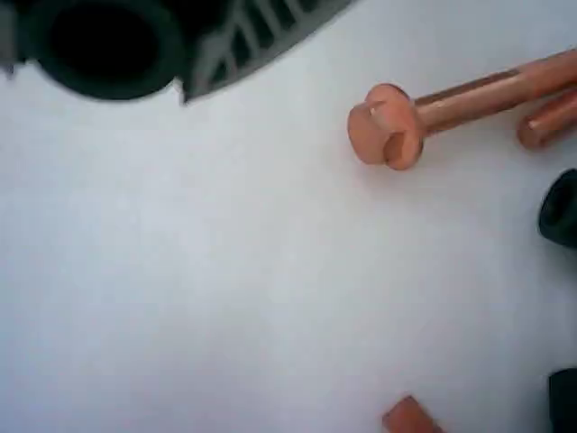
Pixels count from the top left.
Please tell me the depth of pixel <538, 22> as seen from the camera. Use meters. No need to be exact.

around 0.17 m

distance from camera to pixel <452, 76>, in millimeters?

around 179 mm

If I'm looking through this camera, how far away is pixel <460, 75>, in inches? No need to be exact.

around 7 in

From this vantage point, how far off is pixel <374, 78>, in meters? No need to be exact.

around 0.18 m

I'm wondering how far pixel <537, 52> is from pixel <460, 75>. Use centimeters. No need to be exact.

around 3 cm

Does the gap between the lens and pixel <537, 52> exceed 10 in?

no

